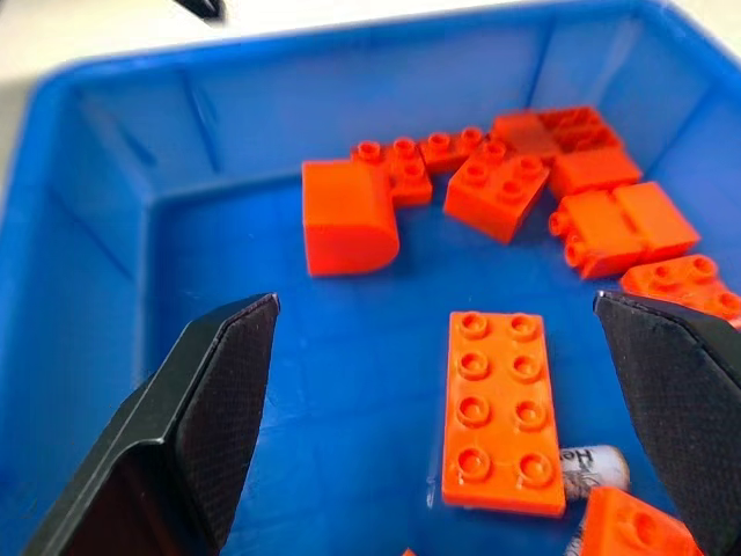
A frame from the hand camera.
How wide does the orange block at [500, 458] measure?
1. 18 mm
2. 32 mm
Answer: 2
